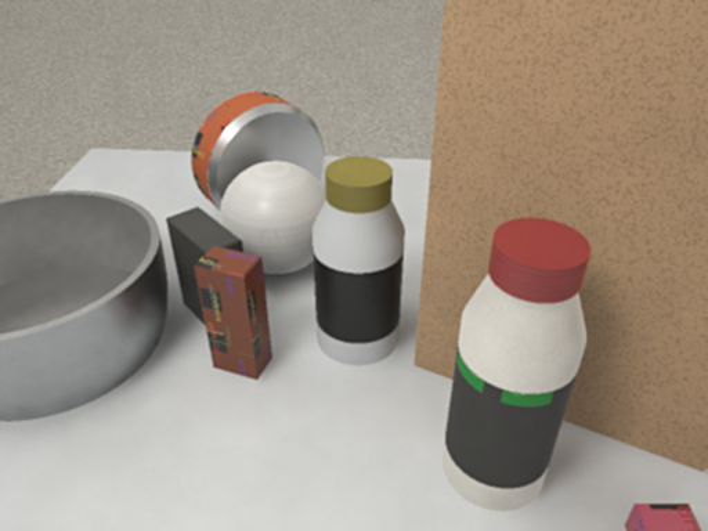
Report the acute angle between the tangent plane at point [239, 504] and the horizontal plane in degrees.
0
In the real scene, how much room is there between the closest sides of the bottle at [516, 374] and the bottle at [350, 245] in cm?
6
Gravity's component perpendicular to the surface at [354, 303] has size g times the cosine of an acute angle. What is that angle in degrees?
90
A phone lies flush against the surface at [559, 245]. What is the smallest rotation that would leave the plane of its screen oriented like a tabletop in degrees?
0
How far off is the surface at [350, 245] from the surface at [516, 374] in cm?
10
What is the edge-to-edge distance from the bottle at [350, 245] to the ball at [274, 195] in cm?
3
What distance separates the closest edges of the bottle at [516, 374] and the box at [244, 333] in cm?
10
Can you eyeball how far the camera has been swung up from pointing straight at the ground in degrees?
54
